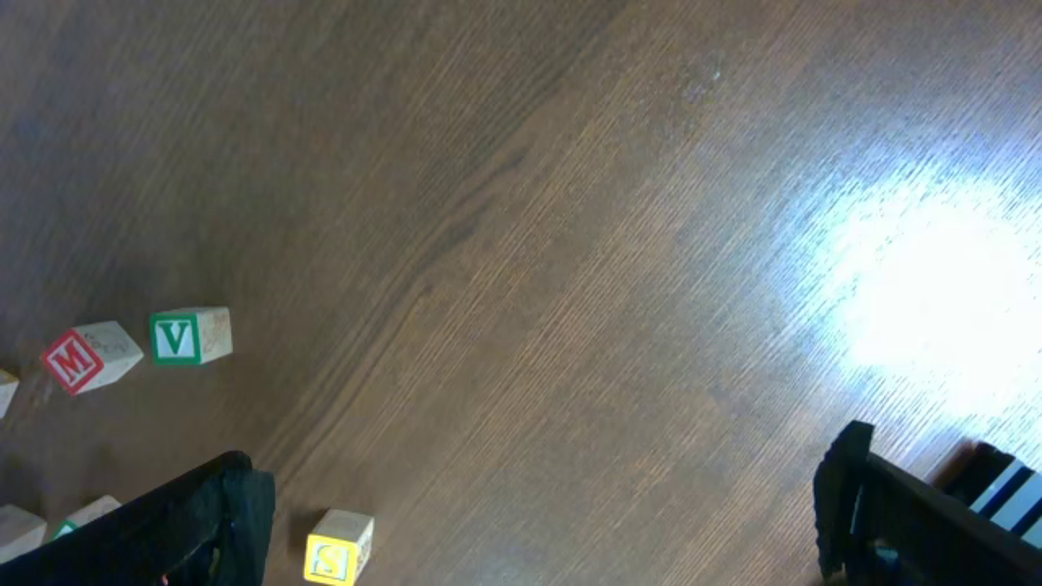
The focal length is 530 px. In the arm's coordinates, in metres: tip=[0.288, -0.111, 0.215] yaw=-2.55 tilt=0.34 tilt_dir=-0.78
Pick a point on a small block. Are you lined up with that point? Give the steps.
Small block: at (342, 536)
Where the gripper would land: (543, 314)
Offset right in the picture ≈ -0.119 m
Offset up in the picture ≈ -0.134 m
Picture right, in the arm's axes = (cos(yaw), sin(yaw)) = (cos(-2.55), sin(-2.55)) = (-0.830, -0.558)
Picture up, in the arm's axes = (-sin(yaw), cos(yaw)) = (0.558, -0.830)
Move = offset right * picture right + offset up * picture up = -0.119 * (-0.830, -0.558) + (-0.134) * (0.558, -0.830) = (0.024, 0.178) m
Goal = tip + move = (0.288, -0.111) + (0.024, 0.178) = (0.312, 0.067) m
Length of the move = sqrt(0.024^2 + 0.178^2) = 0.180 m
Lined up (within 0.02 m)? 0.180 >= 0.02, so no
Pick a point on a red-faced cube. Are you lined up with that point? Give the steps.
Red-faced cube: at (95, 352)
Where the gripper would land: (543, 314)
Offset right in the picture ≈ -0.265 m
Offset up in the picture ≈ -0.023 m
Picture right, in the arm's axes = (cos(yaw), sin(yaw)) = (cos(-2.55), sin(-2.55)) = (-0.830, -0.558)
Picture up, in the arm's axes = (-sin(yaw), cos(yaw)) = (0.558, -0.830)
Move = offset right * picture right + offset up * picture up = -0.265 * (-0.830, -0.558) + (-0.023) * (0.558, -0.830) = (0.207, 0.167) m
Goal = tip + move = (0.288, -0.111) + (0.207, 0.167) = (0.495, 0.056) m
Length of the move = sqrt(0.207^2 + 0.167^2) = 0.266 m
Lined up (within 0.02 m)? 0.266 >= 0.02, so no
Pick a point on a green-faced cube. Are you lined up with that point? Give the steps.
Green-faced cube: at (189, 331)
Where the gripper would land: (543, 314)
Offset right in the picture ≈ -0.204 m
Offset up in the picture ≈ -0.009 m
Picture right, in the arm's axes = (cos(yaw), sin(yaw)) = (cos(-2.55), sin(-2.55)) = (-0.830, -0.558)
Picture up, in the arm's axes = (-sin(yaw), cos(yaw)) = (0.558, -0.830)
Move = offset right * picture right + offset up * picture up = -0.204 * (-0.830, -0.558) + (-0.009) * (0.558, -0.830) = (0.164, 0.121) m
Goal = tip + move = (0.288, -0.111) + (0.164, 0.121) = (0.452, 0.010) m
Length of the move = sqrt(0.164^2 + 0.121^2) = 0.204 m
Lined up (within 0.02 m)? 0.204 >= 0.02, so no
